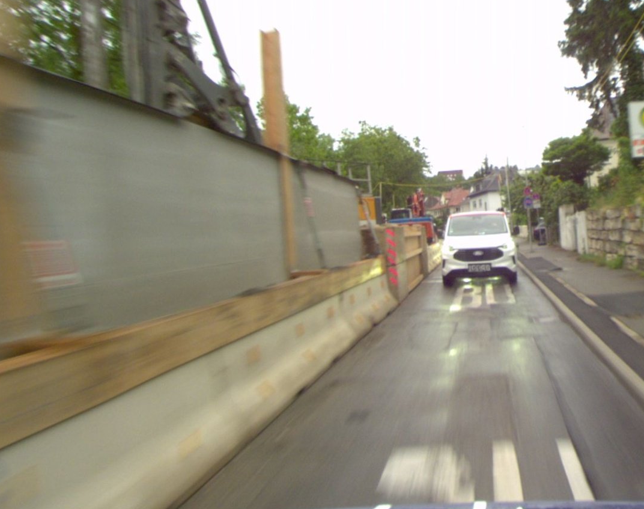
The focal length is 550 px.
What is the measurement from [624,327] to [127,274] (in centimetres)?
592

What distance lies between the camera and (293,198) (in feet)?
25.1

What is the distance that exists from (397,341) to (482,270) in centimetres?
555

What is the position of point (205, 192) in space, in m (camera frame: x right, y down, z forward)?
(-0.95, -0.58, 5.47)

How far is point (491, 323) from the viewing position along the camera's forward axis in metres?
8.72

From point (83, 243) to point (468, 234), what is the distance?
1269 cm

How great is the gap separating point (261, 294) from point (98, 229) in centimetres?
255

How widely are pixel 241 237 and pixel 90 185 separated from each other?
213 cm

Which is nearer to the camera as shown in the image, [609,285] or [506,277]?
[609,285]

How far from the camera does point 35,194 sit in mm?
3657

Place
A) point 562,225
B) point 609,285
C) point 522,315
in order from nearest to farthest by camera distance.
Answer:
point 522,315, point 609,285, point 562,225

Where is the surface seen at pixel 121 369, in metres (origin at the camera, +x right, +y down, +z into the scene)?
(-1.02, 0.63, 3.52)

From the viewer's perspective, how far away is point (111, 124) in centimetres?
427

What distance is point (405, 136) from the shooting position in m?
72.8

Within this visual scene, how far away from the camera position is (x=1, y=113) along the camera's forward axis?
3477 mm

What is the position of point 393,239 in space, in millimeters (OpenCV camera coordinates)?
(1518, -296, 11030)

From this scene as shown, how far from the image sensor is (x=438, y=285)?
15028 millimetres

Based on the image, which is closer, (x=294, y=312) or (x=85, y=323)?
(x=85, y=323)

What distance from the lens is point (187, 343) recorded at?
13.7ft

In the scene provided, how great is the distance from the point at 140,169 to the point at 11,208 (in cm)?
124

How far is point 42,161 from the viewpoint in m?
3.71

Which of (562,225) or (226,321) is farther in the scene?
(562,225)

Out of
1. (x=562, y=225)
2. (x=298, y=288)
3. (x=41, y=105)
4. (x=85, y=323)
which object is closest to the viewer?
(x=41, y=105)
